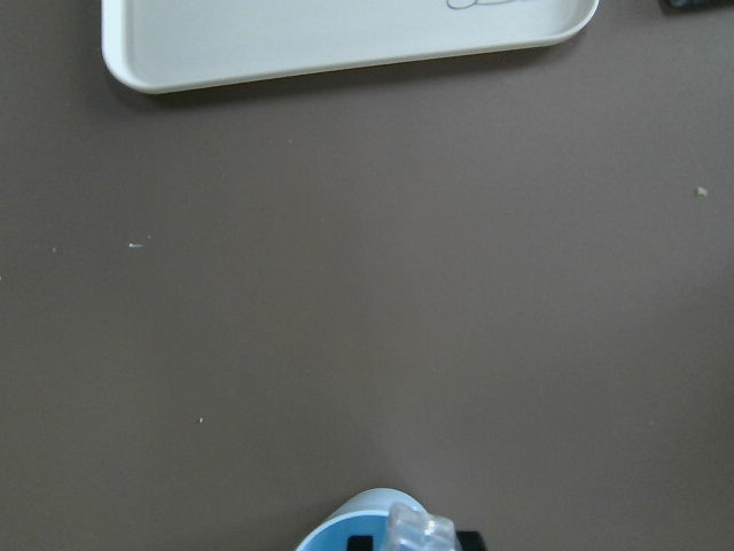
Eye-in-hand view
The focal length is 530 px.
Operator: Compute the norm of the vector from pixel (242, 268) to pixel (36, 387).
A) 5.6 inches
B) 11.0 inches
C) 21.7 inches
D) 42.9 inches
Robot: A
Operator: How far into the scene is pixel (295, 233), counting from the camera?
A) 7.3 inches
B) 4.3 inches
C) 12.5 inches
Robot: C
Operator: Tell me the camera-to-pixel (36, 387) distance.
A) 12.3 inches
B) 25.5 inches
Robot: A
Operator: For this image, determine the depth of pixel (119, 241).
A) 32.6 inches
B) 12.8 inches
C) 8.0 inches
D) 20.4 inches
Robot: B
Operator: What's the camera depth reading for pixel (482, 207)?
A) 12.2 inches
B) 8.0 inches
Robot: A
